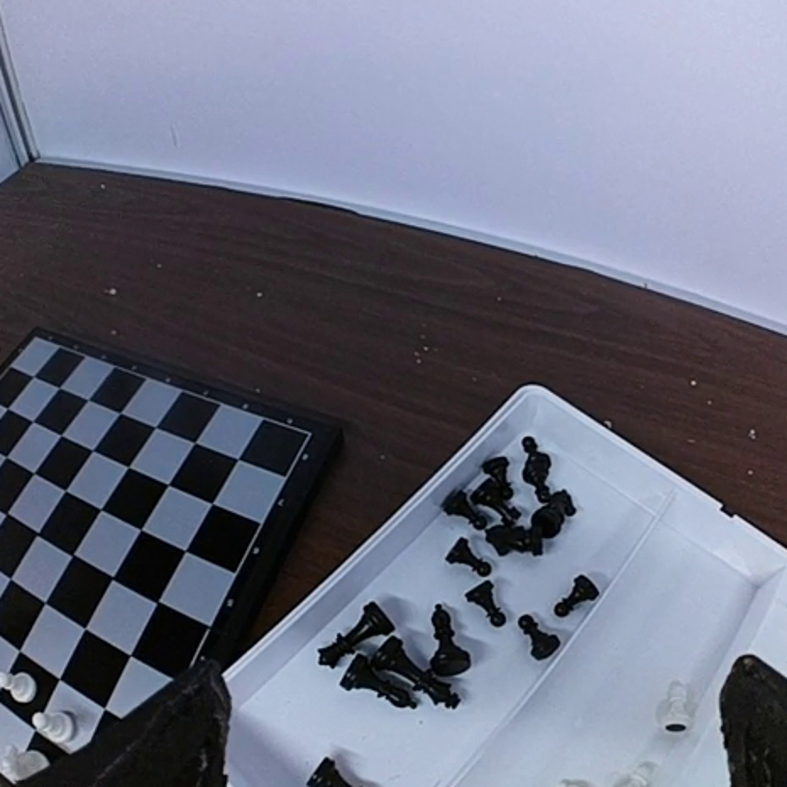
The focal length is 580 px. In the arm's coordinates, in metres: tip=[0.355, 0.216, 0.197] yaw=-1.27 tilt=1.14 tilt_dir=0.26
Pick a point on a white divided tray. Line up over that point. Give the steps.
White divided tray: pixel (703, 593)
Going straight down, the gripper lands at: (448, 773)
Gap right in the image ≈ 0.145 m
Gap up in the image ≈ 0.092 m
Image right, in the arm's axes = (cos(yaw), sin(yaw)) = (cos(-1.27), sin(-1.27)) = (0.296, -0.955)
Image up, in the arm's axes = (-sin(yaw), cos(yaw)) = (0.955, 0.296)
Move = gap right × image right + gap up × image up = 0.145 × (0.296, -0.955) + 0.092 × (0.955, 0.296) = (0.131, -0.111) m
Target = tip + move = (0.355, 0.216) + (0.131, -0.111) = (0.486, 0.105) m
Distance to move = √(0.131² + (-0.111)²) = 0.172 m
Already lined up (within 0.02 m)? 0.172 ≥ 0.02, so no
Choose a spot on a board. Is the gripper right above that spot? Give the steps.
Board: pixel (112, 501)
Going straight down, the gripper lands at: (448, 773)
Gap right in the image ≈ -0.197 m
Gap up in the image ≈ 0.125 m
Image right, in the arm's axes = (cos(yaw), sin(yaw)) = (cos(-1.27), sin(-1.27)) = (0.296, -0.955)
Image up, in the arm's axes = (-sin(yaw), cos(yaw)) = (0.955, 0.296)
Move = gap right × image right + gap up × image up = -0.197 × (0.296, -0.955) + 0.125 × (0.955, 0.296) = (0.061, 0.225) m
Target = tip + move = (0.355, 0.216) + (0.061, 0.225) = (0.416, 0.441) m
Distance to move = √(0.061² + 0.225²) = 0.233 m
Lined up (within 0.02 m)? 0.233 ≥ 0.02, so no
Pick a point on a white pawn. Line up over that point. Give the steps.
White pawn: pixel (17, 682)
Going straight down, the gripper lands at: (448, 773)
Gap right in the image ≈ -0.222 m
Gap up in the image ≈ 0.008 m
Image right, in the arm's axes = (cos(yaw), sin(yaw)) = (cos(-1.27), sin(-1.27)) = (0.296, -0.955)
Image up, in the arm's axes = (-sin(yaw), cos(yaw)) = (0.955, 0.296)
Move = gap right × image right + gap up × image up = -0.222 × (0.296, -0.955) + 0.008 × (0.955, 0.296) = (-0.058, 0.214) m
Target = tip + move = (0.355, 0.216) + (-0.058, 0.214) = (0.297, 0.430) m
Distance to move = √((-0.058)² + 0.214²) = 0.222 m
Already lined up (within 0.02 m)? 0.222 ≥ 0.02, so no
